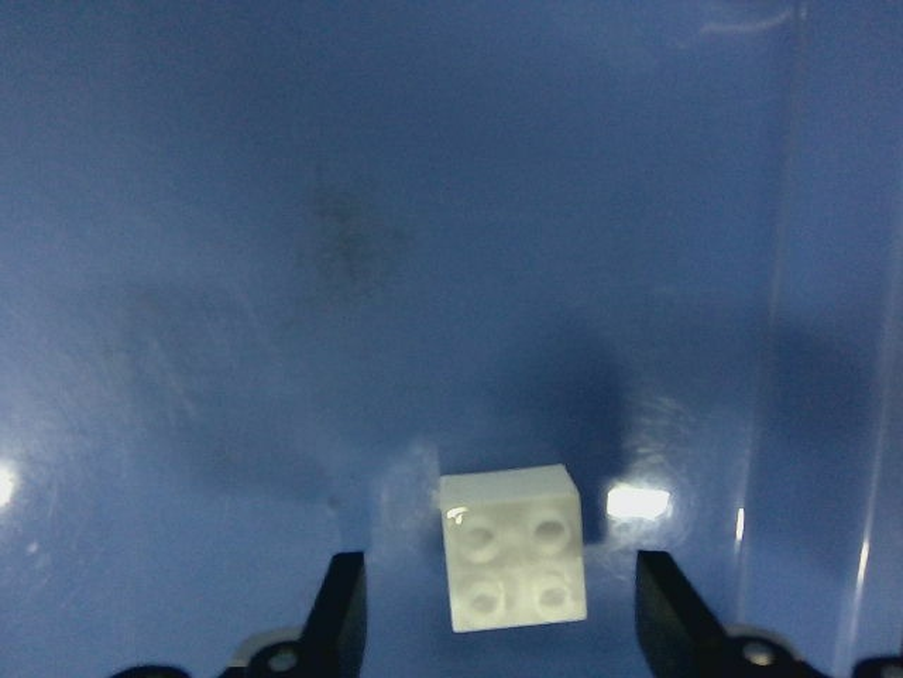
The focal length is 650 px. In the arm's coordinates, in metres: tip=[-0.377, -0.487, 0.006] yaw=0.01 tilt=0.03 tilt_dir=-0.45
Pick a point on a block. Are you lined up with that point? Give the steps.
Block: at (512, 530)
Where the gripper would land: (505, 576)
Error right in the image ≈ 0.001 m
Error up in the image ≈ 0.014 m
Image right, in the arm's axes = (cos(yaw), sin(yaw)) = (cos(0.01), sin(0.01)) = (1.000, 0.010)
Image up, in the arm's axes = (-sin(yaw), cos(yaw)) = (-0.010, 1.000)
Move = error right * image right + error up * image up = 0.001 * (1.000, 0.010) + 0.014 * (-0.010, 1.000) = (0.001, 0.014) m
Target = tip + move = (-0.377, -0.487) + (0.001, 0.014) = (-0.376, -0.473) m
Distance to move = sqrt(0.001^2 + 0.014^2) = 0.014 m
Lined up (within 0.02 m)? 0.014 < 0.02, so yes
